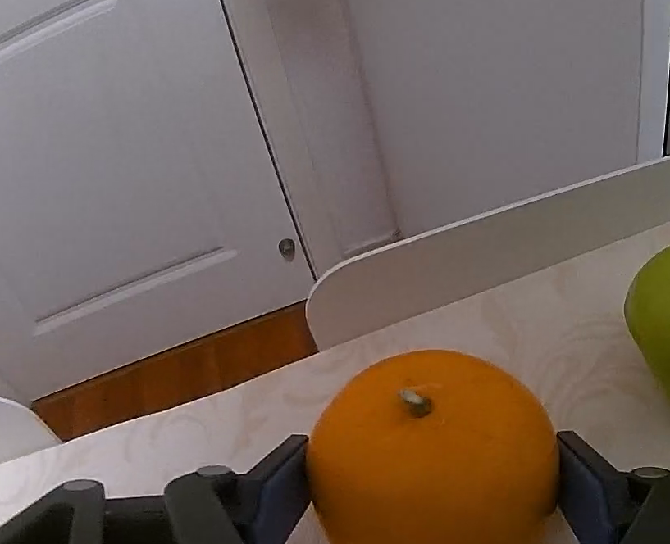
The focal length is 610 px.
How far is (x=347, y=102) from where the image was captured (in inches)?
42.15

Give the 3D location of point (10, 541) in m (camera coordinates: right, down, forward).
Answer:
(-0.052, 0.040, 0.079)

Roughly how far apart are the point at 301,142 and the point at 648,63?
887 millimetres

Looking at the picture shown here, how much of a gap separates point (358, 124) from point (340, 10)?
0.222m

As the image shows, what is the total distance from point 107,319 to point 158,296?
0.129m

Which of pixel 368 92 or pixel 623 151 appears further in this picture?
pixel 368 92

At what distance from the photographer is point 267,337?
4.237 feet

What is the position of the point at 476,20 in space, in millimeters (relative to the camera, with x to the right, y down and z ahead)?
(103, -196, 436)

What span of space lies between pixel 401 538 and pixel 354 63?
100.5cm

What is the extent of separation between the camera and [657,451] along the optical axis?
15.0cm

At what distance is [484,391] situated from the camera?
0.409 feet

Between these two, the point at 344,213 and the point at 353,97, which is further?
the point at 344,213

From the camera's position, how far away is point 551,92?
355 millimetres

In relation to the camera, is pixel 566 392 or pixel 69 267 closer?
pixel 566 392

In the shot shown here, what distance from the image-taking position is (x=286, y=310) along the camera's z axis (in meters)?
1.333

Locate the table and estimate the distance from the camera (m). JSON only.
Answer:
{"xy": [525, 315], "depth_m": 0.195}

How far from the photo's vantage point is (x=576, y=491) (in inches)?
4.42

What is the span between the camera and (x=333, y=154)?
113.2 centimetres
